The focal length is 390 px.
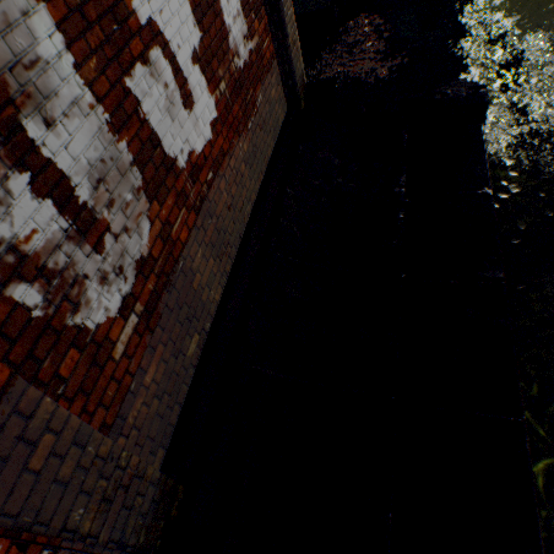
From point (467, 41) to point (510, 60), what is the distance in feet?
12.7

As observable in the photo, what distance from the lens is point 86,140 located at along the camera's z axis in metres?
1.94

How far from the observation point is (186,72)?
287cm

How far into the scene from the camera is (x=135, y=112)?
2.31 metres

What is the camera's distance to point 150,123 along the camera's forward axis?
8.03ft

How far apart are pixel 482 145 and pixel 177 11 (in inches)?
151

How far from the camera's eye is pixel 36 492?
1.43m

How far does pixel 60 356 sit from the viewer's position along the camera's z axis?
1.78 meters

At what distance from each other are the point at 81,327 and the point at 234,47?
3.02 m

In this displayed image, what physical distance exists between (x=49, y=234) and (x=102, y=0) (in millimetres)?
1316

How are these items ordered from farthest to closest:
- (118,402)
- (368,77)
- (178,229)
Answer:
(368,77)
(178,229)
(118,402)

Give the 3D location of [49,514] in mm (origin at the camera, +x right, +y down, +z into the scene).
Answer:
(-940, 980, 1496)

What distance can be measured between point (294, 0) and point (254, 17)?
5.25 metres

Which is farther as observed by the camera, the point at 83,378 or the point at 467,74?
the point at 467,74

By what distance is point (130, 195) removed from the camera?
2268mm

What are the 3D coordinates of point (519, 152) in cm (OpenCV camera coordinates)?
(682, -352, 1212)

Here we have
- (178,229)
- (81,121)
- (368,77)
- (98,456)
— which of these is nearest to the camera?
(98,456)

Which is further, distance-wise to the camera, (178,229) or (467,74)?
(467,74)

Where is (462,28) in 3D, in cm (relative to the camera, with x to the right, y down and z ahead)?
(319, -433, 740)

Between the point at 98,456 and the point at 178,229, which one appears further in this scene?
the point at 178,229

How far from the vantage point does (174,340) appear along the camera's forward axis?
8.97 feet

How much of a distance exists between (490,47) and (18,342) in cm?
1937

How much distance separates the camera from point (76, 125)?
1.88m
